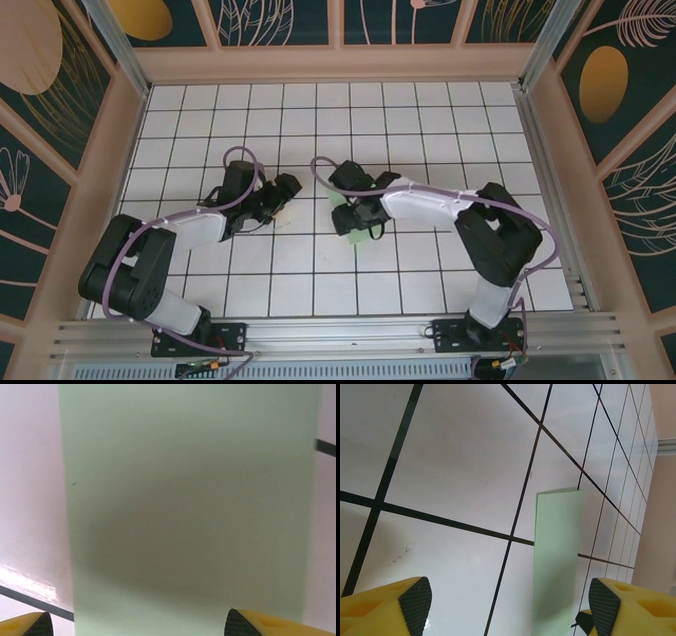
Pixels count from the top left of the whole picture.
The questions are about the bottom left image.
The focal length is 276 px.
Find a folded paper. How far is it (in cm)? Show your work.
Location: (189, 458)
Edge pixels: (68, 520), (309, 520)
Span in pixels = 309 - 68 = 241 px
Physical span ≈ 9.6 cm
Depth = focal length · physical span / span in pixels = 276 · 9.6 / 241 = 11.0 cm
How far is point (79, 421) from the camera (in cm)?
10.7
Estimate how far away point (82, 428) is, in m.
0.107
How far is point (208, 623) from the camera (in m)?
0.117
